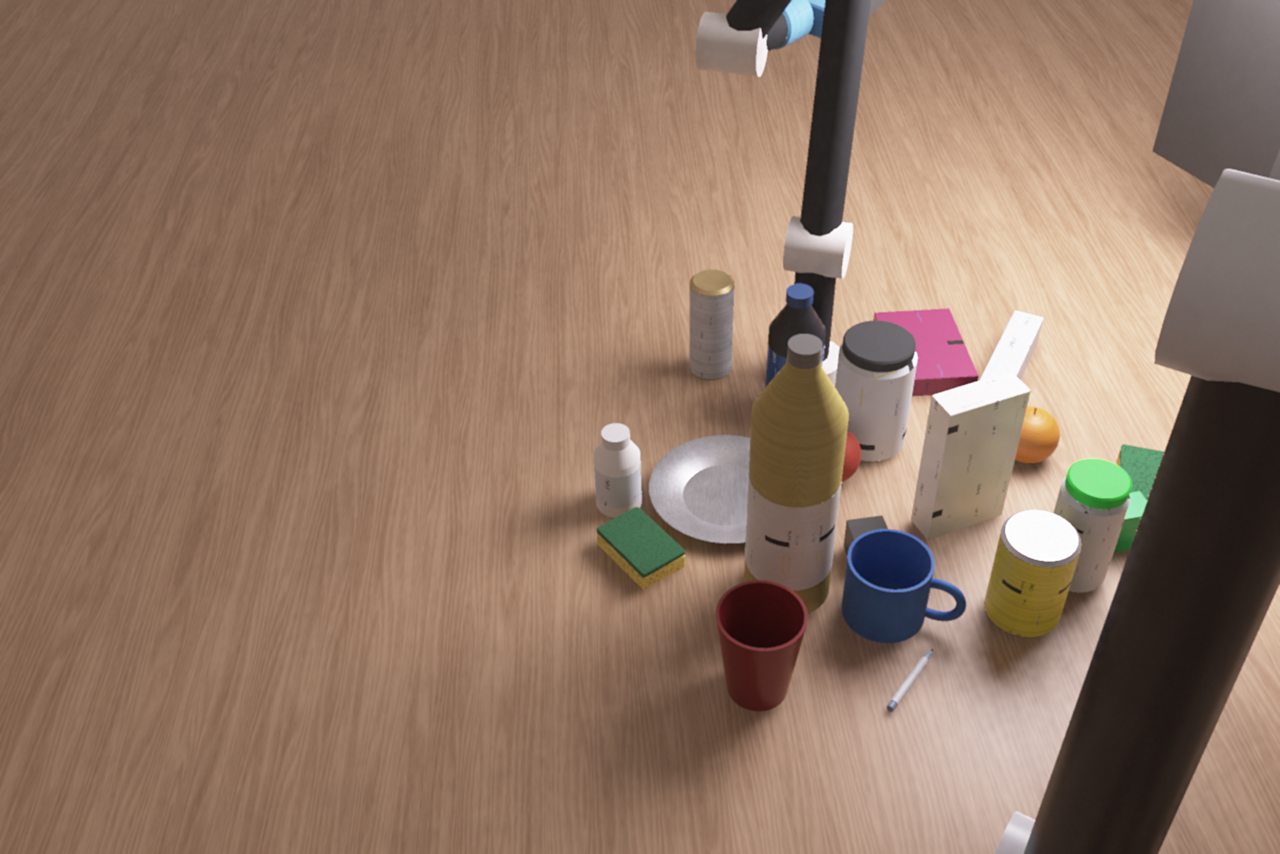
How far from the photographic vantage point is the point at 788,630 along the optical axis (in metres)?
1.162

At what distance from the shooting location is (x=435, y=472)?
4.684ft

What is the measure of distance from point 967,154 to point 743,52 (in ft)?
2.403

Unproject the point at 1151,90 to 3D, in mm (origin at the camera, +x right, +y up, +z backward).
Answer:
(865, 569, -2104)

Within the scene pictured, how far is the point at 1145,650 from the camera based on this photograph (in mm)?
693

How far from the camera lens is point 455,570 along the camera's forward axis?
1.312 metres

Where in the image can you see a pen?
(908,682)

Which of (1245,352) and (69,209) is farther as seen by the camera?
(69,209)

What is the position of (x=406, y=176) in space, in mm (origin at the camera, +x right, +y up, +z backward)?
(-365, 392, -1944)

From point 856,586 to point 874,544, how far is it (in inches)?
2.58

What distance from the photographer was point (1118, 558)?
1.302m

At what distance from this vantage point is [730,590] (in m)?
1.143

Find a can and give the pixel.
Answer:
(711, 324)

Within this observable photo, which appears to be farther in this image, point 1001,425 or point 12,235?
point 12,235

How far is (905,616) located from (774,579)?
13.0cm

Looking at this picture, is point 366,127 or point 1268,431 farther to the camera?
point 366,127

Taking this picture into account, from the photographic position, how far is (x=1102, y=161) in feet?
6.323

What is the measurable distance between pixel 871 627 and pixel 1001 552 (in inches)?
5.67

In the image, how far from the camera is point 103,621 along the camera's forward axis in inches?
50.01
